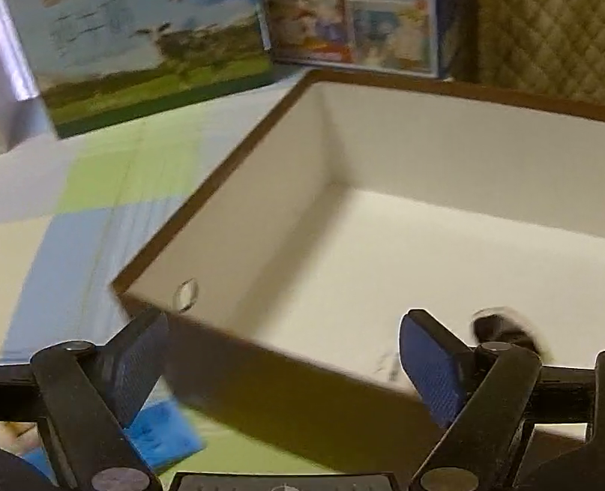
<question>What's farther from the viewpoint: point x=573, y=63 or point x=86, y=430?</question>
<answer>Point x=573, y=63.</answer>
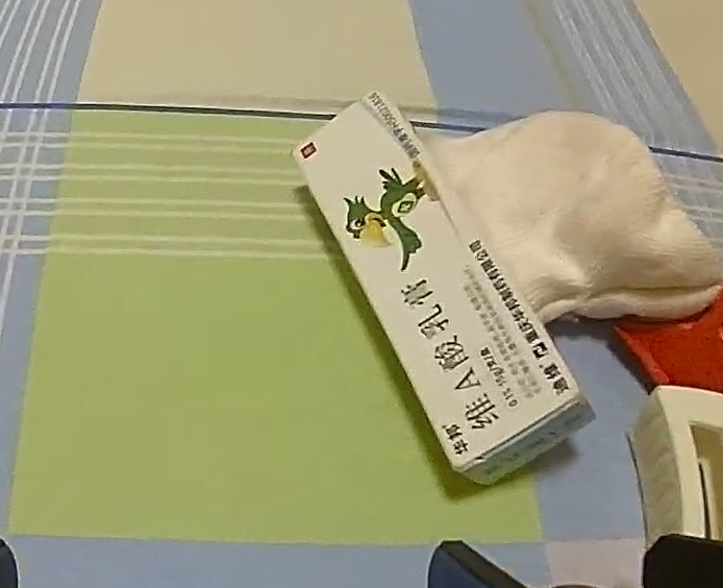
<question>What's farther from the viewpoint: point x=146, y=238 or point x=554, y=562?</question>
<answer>Point x=146, y=238.</answer>
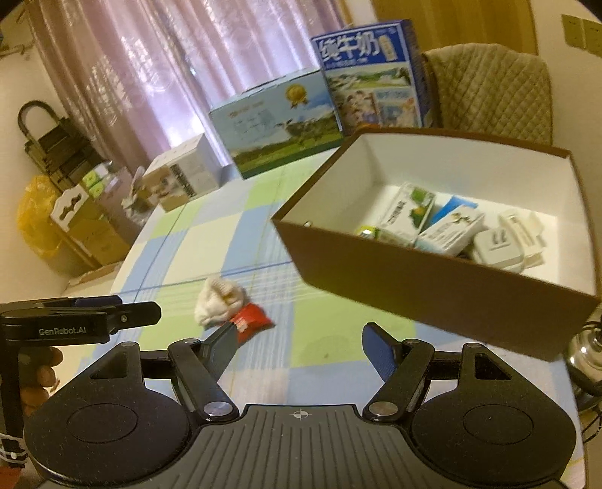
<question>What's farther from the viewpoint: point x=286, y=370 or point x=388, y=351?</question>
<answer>Point x=286, y=370.</answer>
